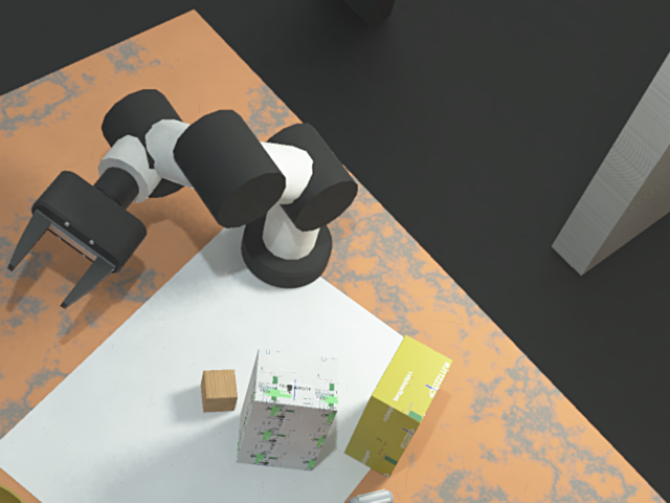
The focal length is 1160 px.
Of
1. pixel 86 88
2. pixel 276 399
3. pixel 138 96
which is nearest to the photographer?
pixel 276 399

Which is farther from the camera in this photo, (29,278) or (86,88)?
(86,88)

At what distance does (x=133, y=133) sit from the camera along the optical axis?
136.4cm

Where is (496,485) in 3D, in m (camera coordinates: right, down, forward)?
(0.197, 0.284, 1.416)

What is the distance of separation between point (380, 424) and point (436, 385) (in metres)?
0.078

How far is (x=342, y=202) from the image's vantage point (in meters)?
1.411

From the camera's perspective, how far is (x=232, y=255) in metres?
1.529

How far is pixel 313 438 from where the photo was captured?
51.39 inches

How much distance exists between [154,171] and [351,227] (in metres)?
0.336

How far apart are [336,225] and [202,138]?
369 millimetres

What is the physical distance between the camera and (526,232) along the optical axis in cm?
272.3

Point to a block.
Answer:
(219,390)

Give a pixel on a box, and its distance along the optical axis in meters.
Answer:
(397, 406), 1.274 meters

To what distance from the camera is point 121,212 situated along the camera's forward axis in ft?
4.320

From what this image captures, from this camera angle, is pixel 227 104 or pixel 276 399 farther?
pixel 227 104

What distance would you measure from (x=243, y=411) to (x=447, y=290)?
35.5 cm

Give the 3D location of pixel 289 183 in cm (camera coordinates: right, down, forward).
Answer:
(-5.2, -7.8, 133.2)

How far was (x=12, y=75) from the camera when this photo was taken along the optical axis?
2693 millimetres

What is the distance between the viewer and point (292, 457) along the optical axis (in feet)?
4.424
